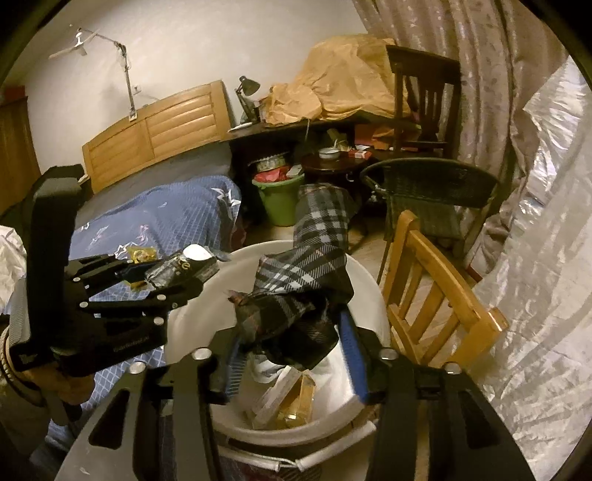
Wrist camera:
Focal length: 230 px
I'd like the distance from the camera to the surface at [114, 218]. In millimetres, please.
That's 739 mm.
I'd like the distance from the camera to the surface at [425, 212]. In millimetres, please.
That's 789 mm.
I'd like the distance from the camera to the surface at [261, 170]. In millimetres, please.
That's 1236 mm.
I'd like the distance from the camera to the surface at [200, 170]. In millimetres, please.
That's 1020 mm.
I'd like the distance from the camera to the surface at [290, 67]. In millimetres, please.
That's 1419 mm.
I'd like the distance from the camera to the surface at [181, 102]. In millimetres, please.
That's 1379 mm.
